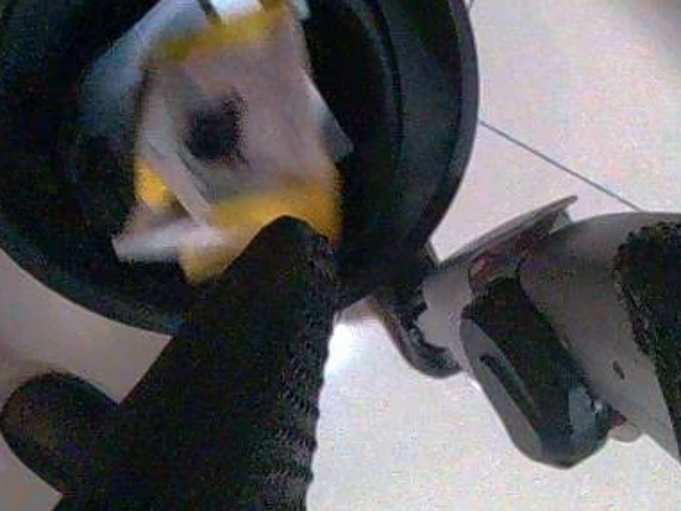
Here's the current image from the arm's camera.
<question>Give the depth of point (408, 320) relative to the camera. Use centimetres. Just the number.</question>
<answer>56.7</answer>
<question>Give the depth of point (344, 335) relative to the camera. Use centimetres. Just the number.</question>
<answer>60.7</answer>
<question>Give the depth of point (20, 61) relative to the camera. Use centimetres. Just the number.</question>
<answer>42.8</answer>
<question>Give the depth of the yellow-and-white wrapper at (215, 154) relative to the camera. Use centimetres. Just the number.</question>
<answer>41.4</answer>
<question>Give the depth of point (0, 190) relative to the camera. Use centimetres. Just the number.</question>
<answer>39.0</answer>
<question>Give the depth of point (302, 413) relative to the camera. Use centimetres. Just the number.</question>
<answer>8.1</answer>
